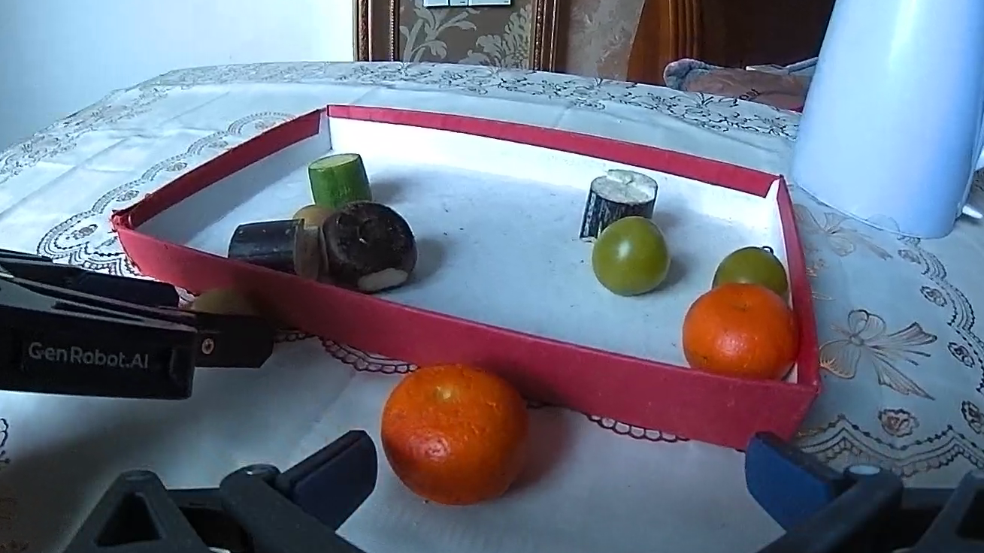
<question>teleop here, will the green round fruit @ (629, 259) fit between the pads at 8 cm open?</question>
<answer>Yes</answer>
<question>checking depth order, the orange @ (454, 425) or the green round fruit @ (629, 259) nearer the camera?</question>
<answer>The orange</answer>
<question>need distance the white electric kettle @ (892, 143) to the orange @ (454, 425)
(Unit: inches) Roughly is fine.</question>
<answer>14 in</answer>
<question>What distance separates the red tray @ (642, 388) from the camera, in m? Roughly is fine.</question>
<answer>0.17 m</answer>
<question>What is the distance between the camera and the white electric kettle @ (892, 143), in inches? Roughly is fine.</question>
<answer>13 in</answer>
